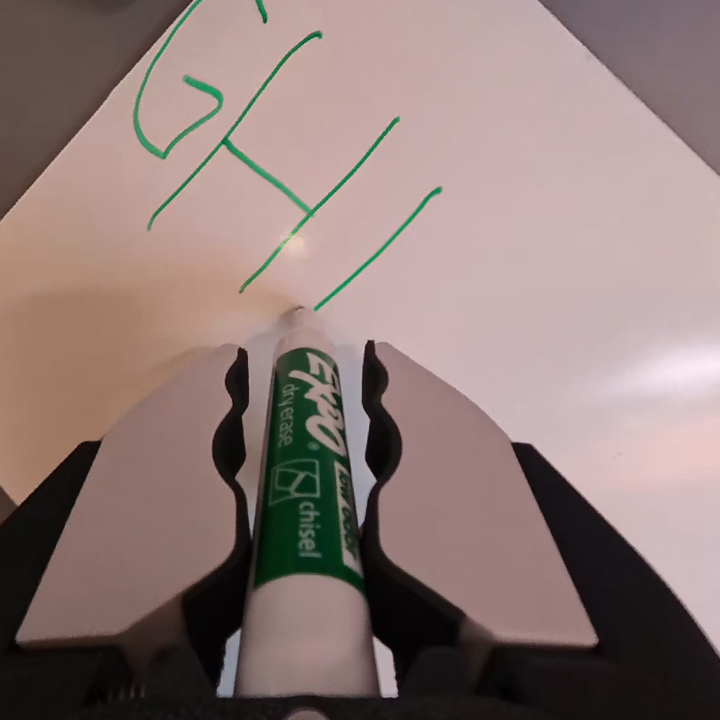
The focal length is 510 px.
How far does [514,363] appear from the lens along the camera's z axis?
0.160 meters

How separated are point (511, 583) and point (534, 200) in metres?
0.122

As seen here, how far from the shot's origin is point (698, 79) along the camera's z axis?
0.159m

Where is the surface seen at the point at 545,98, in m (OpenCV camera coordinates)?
(0.053, -0.075, 0.160)

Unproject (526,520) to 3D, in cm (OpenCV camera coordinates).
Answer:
(2.5, 2.5, 8.0)

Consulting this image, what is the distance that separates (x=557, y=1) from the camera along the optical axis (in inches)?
6.33

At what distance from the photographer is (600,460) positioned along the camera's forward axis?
15.9cm

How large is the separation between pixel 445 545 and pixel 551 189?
0.122 m

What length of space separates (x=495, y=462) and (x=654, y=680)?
3.7 cm

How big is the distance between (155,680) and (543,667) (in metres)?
0.045

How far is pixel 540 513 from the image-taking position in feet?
0.267

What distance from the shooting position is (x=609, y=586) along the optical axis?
71mm

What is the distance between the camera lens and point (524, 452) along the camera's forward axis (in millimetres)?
94

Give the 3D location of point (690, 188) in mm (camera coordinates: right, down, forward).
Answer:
(92, -47, 159)

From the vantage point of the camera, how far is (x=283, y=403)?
106 mm

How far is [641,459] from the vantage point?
6.22 inches
